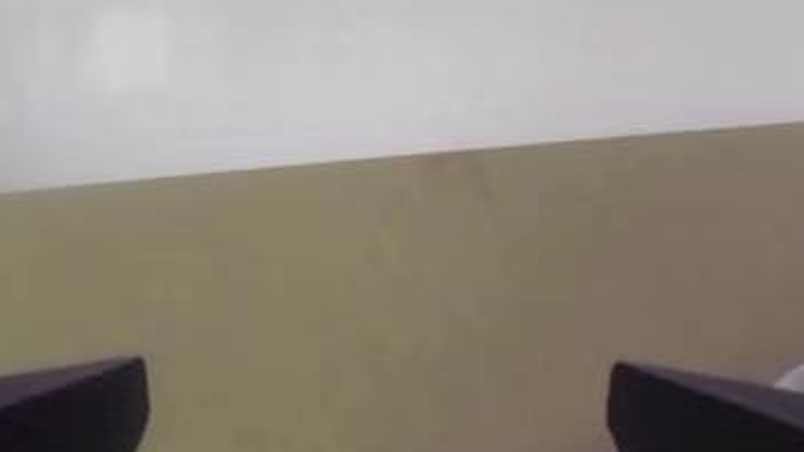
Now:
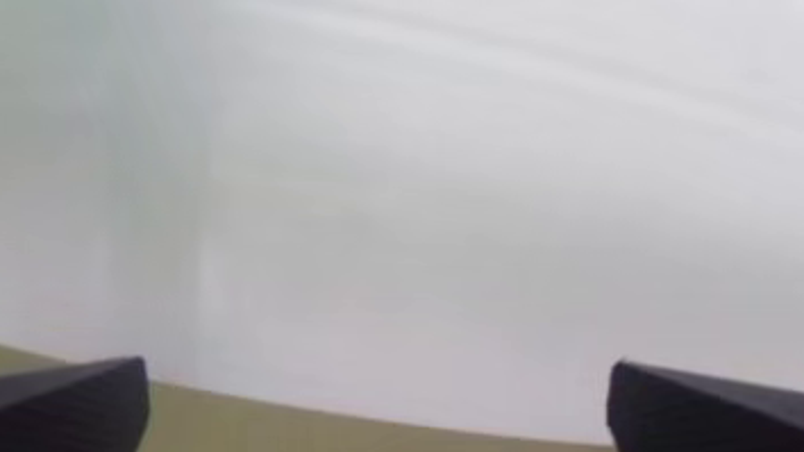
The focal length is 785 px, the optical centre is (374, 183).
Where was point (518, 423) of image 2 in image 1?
[360, 138]
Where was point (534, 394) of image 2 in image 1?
[364, 101]
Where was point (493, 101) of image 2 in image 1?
out of view
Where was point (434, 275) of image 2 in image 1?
out of view
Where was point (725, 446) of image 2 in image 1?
on the gripper
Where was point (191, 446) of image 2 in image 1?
out of view
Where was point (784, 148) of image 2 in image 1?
out of view
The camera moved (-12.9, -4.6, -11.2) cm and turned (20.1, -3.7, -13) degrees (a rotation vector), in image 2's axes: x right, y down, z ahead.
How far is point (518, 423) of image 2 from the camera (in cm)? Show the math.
Same point in image 1: (360, 138)
Lens distortion: too large to triangulate
Depth ≈ 73.2 cm
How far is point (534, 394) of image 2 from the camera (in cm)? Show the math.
Same point in image 1: (364, 101)
Lens distortion: too large to triangulate
Depth ≈ 70.4 cm
